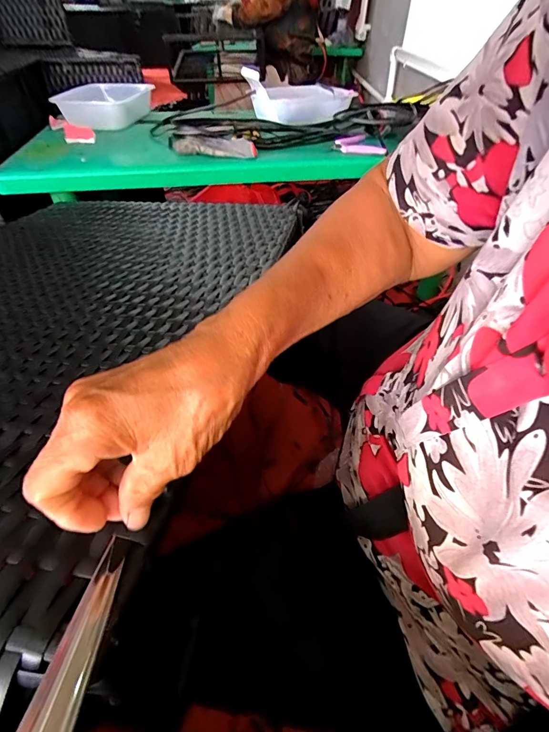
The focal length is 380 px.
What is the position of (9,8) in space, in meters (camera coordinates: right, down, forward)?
(-0.741, -1.000, 1.059)

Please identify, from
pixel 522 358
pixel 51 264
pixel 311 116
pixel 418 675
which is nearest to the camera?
pixel 522 358

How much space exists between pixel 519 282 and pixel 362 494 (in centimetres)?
21.8

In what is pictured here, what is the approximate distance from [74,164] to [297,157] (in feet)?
1.581

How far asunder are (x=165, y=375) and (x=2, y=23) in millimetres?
1595

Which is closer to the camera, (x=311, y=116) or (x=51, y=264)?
(x=51, y=264)

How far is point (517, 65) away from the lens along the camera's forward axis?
0.617 feet

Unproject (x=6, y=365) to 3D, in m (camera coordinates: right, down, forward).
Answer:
(-0.232, 0.000, 0.328)

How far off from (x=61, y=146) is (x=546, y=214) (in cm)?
108.9

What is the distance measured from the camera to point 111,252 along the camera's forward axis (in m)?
0.539

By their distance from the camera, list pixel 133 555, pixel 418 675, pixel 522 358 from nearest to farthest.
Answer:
pixel 522 358
pixel 133 555
pixel 418 675

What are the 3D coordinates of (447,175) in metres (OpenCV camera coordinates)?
(0.109, -0.120, 0.237)

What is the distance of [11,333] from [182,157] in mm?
629

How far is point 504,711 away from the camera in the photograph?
0.862 ft

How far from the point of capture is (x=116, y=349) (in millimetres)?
347

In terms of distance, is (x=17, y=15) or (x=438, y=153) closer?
(x=438, y=153)

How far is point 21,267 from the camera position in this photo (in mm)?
501

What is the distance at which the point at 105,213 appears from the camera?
675 mm

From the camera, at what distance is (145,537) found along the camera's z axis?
204 millimetres

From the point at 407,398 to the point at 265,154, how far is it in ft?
2.449

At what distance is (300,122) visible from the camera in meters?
1.022

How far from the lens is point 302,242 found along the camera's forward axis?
26.8 cm

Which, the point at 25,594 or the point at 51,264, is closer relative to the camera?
the point at 25,594
